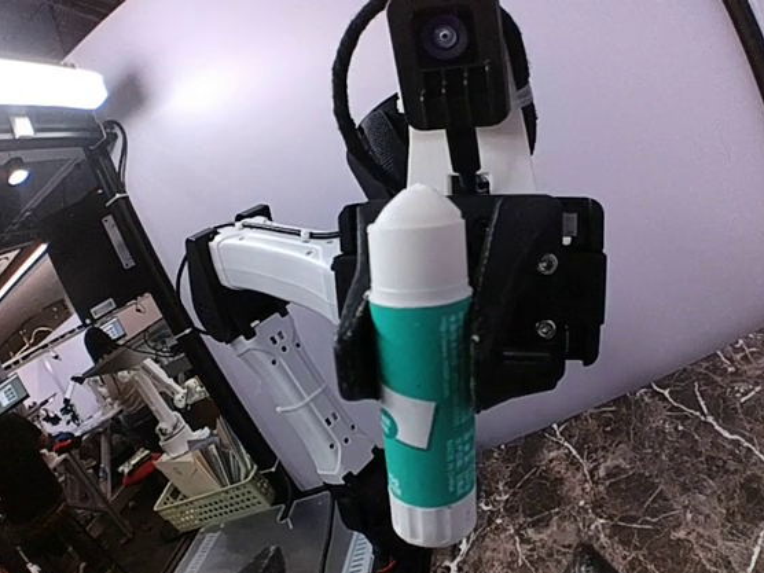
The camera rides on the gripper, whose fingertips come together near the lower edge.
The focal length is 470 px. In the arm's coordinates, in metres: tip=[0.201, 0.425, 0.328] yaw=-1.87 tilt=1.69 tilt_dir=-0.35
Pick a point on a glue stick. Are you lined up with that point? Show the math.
Glue stick: pixel (422, 399)
Spot straight below the gripper: below the picture
Error right in the picture ≈ 0.013 m
Error up in the picture ≈ 0.018 m
Picture right, in the arm's axes = (cos(yaw), sin(yaw)) = (cos(-1.87), sin(-1.87)) = (-0.295, -0.956)
Picture up, in the arm's axes = (-sin(yaw), cos(yaw)) = (0.956, -0.295)
Move = error right × picture right + error up × picture up = 0.013 × (-0.295, -0.956) + 0.018 × (0.956, -0.295) = (0.013, -0.018) m
Target = tip + move = (0.201, 0.425) + (0.013, -0.018) = (0.214, 0.407) m
Distance to move = √(0.013² + (-0.018)²) = 0.022 m
Lined up (within 0.02 m)? 0.022 ≥ 0.02, so no
